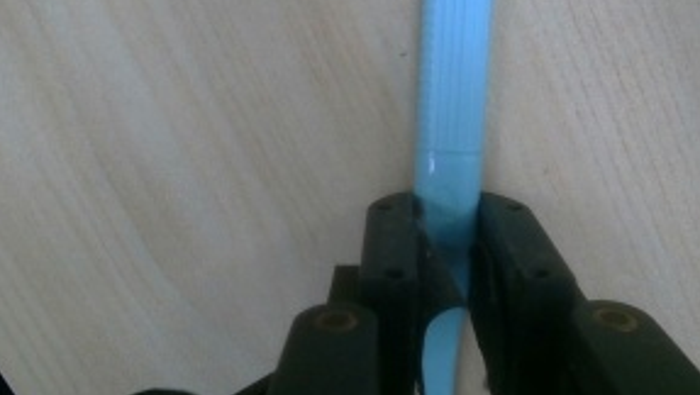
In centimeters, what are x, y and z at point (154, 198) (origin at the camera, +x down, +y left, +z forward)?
(0.0, 4.0, 11.3)

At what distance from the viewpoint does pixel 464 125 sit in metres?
0.087

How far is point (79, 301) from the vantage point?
0.397ft

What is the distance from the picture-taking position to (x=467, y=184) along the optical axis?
86mm

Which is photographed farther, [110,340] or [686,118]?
[110,340]

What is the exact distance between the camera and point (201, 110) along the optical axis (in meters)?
0.107

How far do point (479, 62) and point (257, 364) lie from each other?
3.14 inches

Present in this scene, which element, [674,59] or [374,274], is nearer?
[374,274]

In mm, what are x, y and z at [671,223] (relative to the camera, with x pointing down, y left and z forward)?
(5, -64, 100)

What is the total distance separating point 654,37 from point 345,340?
7.9 centimetres

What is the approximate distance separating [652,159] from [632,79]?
0.053 ft

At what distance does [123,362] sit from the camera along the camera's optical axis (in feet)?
0.406

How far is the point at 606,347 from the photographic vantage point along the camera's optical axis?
0.192 ft

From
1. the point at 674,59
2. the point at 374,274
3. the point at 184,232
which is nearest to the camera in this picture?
the point at 374,274

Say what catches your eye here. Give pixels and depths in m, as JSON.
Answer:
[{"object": "light blue handle", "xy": [457, 54], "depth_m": 0.087}, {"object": "slim light-blue plastic handle", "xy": [454, 91], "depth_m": 0.087}]

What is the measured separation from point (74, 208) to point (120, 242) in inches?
0.46

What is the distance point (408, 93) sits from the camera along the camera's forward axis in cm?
10.1

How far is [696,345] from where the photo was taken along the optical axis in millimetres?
106
